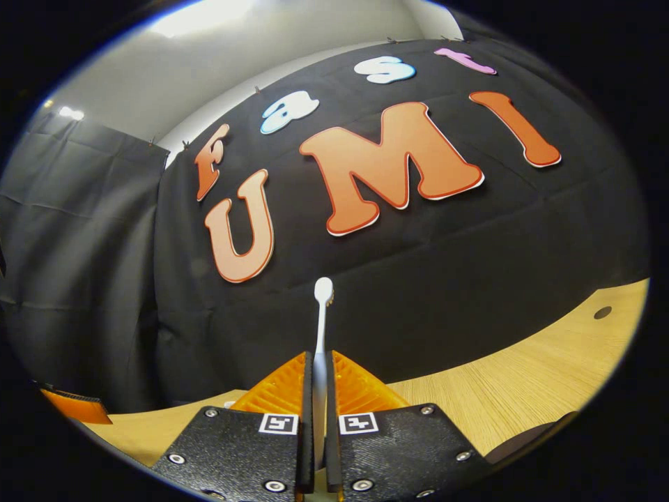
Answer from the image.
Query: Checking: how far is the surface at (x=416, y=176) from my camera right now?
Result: Approximately 43.4 centimetres.
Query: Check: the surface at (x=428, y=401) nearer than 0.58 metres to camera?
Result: yes
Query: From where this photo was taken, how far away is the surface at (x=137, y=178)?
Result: Around 70.3 centimetres.
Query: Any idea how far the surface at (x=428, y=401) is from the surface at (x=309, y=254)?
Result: approx 43.7 centimetres
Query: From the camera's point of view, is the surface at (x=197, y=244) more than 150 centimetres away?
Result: no
